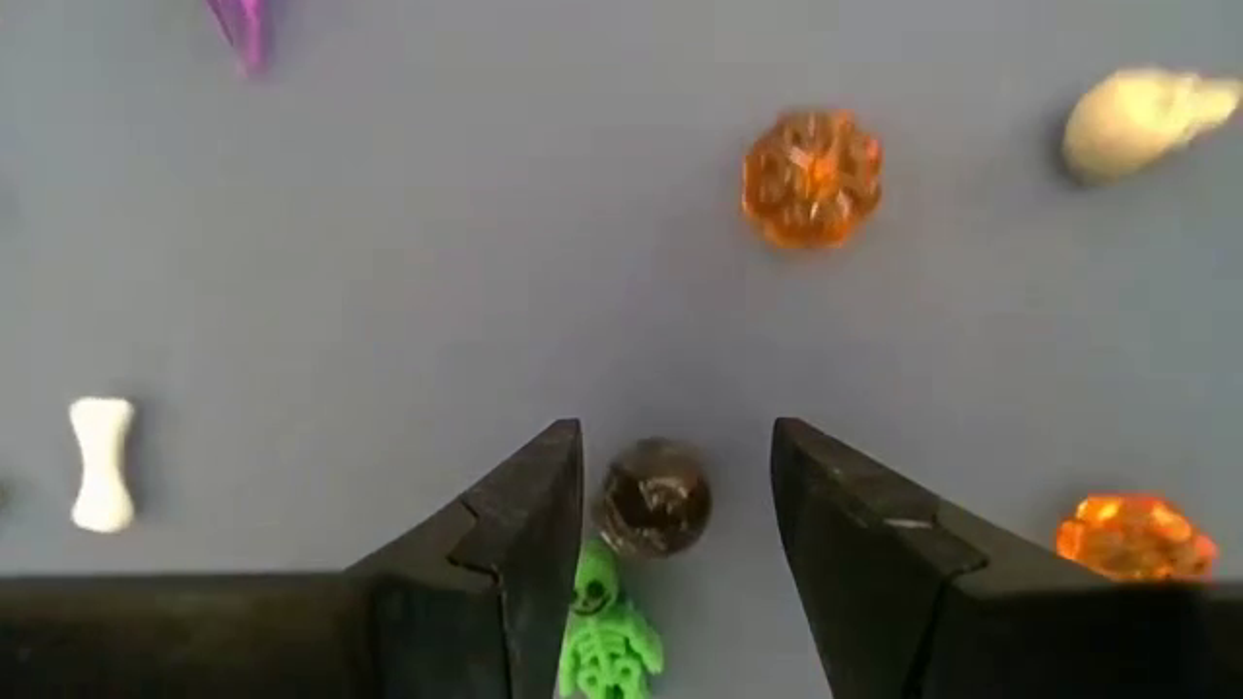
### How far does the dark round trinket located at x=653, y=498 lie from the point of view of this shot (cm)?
About 10.2 centimeters.

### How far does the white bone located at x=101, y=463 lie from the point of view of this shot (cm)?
About 12.0 centimeters.

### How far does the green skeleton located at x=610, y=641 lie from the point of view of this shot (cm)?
About 11.0 centimeters.

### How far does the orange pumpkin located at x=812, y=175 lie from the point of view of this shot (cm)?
About 10.6 centimeters.

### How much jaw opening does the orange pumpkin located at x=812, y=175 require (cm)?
About 2.3 centimeters.

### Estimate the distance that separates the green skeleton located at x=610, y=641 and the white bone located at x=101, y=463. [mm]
About 102 millimeters.

